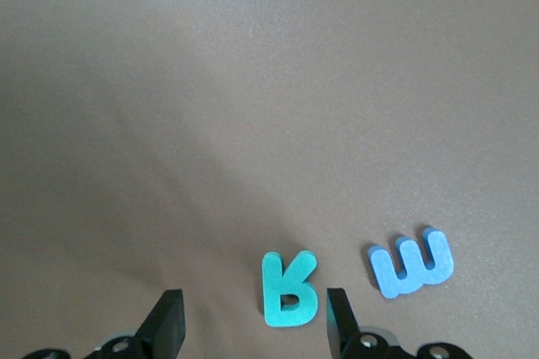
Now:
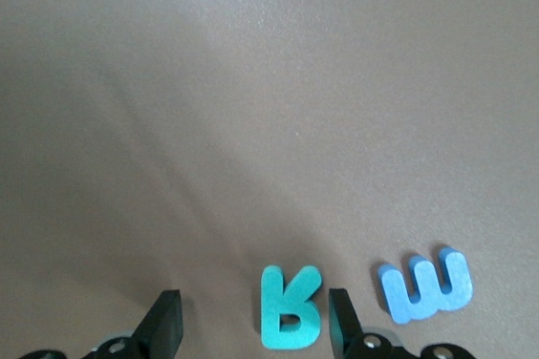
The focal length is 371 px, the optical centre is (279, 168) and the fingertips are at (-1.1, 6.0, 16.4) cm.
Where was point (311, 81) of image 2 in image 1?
[298, 83]
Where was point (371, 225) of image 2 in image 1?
[359, 211]
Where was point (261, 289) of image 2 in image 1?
[262, 273]
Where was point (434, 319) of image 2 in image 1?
[420, 293]
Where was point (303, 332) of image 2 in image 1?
[302, 310]
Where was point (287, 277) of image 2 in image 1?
[285, 261]
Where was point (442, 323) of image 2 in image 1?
[429, 296]
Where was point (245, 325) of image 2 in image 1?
[248, 305]
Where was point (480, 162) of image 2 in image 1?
[456, 149]
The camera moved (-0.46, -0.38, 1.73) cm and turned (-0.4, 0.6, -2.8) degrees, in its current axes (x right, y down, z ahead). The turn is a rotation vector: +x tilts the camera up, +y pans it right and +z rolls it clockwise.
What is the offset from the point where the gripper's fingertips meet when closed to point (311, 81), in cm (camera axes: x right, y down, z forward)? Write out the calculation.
Same point in image 1: (298, 83)
Lens distortion: small
With the camera's turn undone = (298, 83) rotated by (0.4, -0.6, 2.8) degrees = (298, 81)
Shift in x = 298 - 311 = -13 px
Pixels from centre = 298 - 279 = 19 px
Depth = (focal length × move right - pixels from centre × move ahead) / shift = (371 × (-0.46) - 19 × 1.73) / (-13) = (-170.66 - 32.87) / (-13) = -203.53 / (-13) = 15.7 cm
Right of the camera = (x - centre x) × depth / focal length = (311 - 279) × 15.7 / 371 = 1.4 cm
Down from the camera = (y - centre y) × depth / focal length = (81 - 168) × 15.7 / 371 = -3.7 cm
Offset = (right, down, depth) - fingertips = (1.4, -3.7, 15.7) - (-1.1, 6.0, 16.4) = (2.5, -9.7, -0.7) cm
Would the fingertips close on that exact spot? no
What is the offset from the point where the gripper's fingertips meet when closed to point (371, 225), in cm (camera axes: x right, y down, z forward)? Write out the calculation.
Same point in image 1: (359, 211)
Lens distortion: small
With the camera's turn undone = (359, 211) rotated by (0.4, -0.6, 2.8) degrees = (353, 212)
Shift in x = 353 - 371 = -18 px
Pixels from centre = 353 - 279 = 74 px
Depth = (focal length × move right - pixels from centre × move ahead) / shift = (371 × (-0.46) - 74 × 1.73) / (-18) = (-170.66 - 128.02) / (-18) = -298.68 / (-18) = 16.6 cm
Right of the camera = (x - centre x) × depth / focal length = (371 - 279) × 16.6 / 371 = 4.1 cm
Down from the camera = (y - centre y) × depth / focal length = (225 - 168) × 16.6 / 371 = 2.6 cm
Offset = (right, down, depth) - fingertips = (4.1, 2.6, 16.6) - (-1.1, 6.0, 16.4) = (5.2, -3.4, 0.2) cm
Would the fingertips close on that exact spot? no
